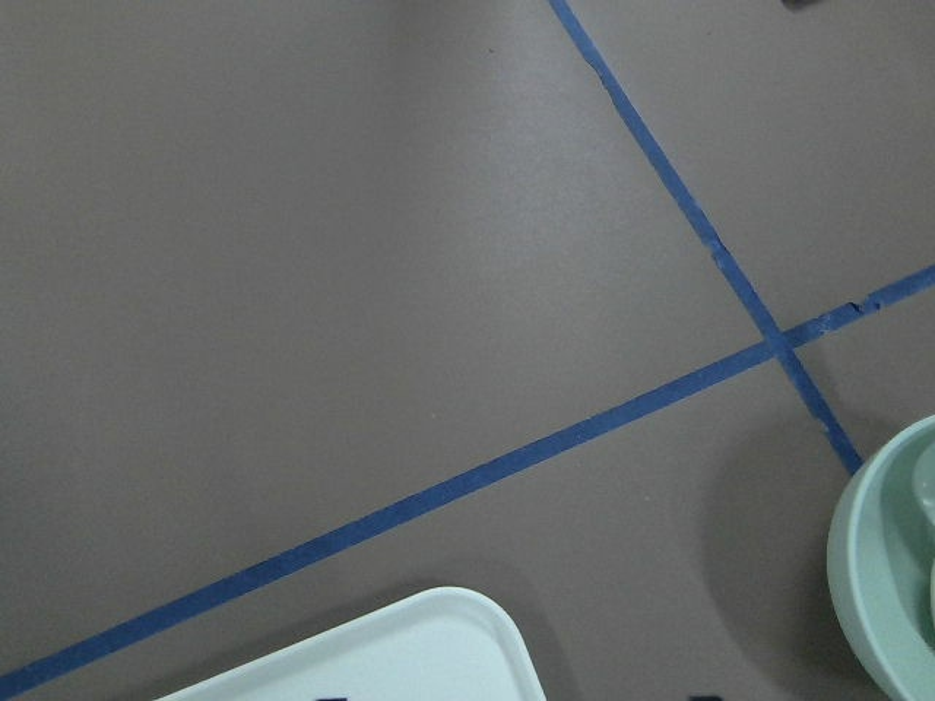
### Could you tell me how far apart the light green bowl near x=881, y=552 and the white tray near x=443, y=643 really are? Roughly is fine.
Approx. 19 centimetres.

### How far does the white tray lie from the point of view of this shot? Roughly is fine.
Approx. 29 centimetres.

